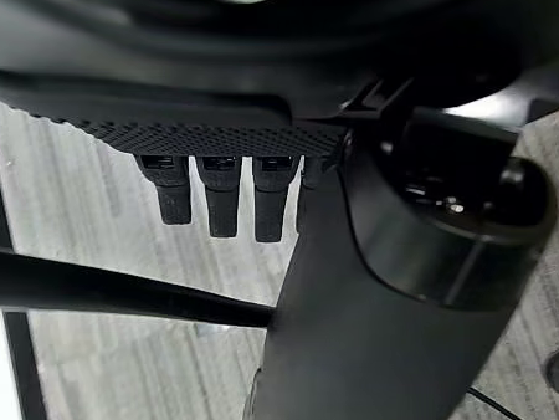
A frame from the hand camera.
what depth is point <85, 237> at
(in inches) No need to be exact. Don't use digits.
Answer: Twenty-four inches.
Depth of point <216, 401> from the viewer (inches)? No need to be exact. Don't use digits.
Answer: Twenty-one inches.
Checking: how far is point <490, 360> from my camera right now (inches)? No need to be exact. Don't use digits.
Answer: Eighteen inches.
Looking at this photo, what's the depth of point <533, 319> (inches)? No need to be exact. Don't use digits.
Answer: Eighteen inches.
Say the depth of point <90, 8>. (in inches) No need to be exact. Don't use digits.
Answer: Two inches.
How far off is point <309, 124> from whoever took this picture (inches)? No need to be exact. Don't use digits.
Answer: Three inches.
